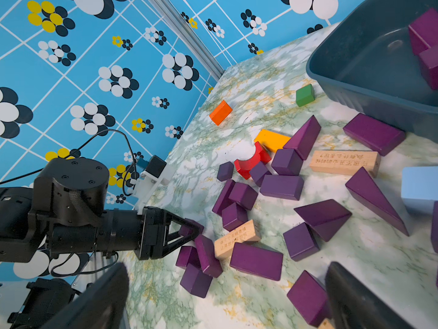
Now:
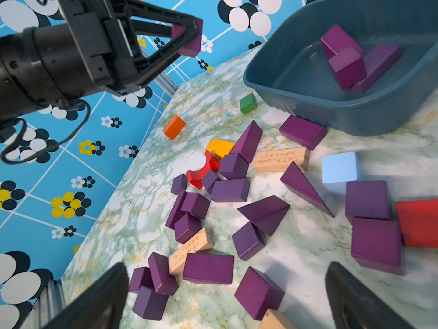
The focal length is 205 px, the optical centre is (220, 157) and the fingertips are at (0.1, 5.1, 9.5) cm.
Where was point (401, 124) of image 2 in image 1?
out of view
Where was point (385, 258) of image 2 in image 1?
out of view
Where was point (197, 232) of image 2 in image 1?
[244, 223]
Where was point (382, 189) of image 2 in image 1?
out of view
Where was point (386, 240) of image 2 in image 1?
out of view
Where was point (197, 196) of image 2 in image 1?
[246, 187]
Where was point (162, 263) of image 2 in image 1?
[208, 246]
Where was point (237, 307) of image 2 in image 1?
[285, 305]
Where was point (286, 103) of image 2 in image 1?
[356, 99]
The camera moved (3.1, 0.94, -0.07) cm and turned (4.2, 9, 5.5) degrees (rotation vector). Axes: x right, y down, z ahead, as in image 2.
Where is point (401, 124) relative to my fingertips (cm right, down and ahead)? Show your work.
In image 1: out of view, so can't triangulate
Depth by eye ~ 19.8 cm
Right of the camera ~ 17.4 cm
Down from the camera ~ -3.0 cm
From the fingertips = (right, down, depth) - fingertips = (17.4, -3.0, 19.8) - (0.1, 5.1, 9.5) = (17.3, -8.1, 10.3) cm
Between the fingers? no
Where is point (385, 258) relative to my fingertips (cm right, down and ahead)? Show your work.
In image 1: out of view, so can't triangulate
Depth by eye ~ 14.3 cm
Right of the camera ~ 11.5 cm
Down from the camera ~ 6.6 cm
From the fingertips = (right, down, depth) - fingertips = (11.5, 6.6, 14.3) - (0.1, 5.1, 9.5) = (11.4, 1.5, 4.8) cm
Between the fingers? no
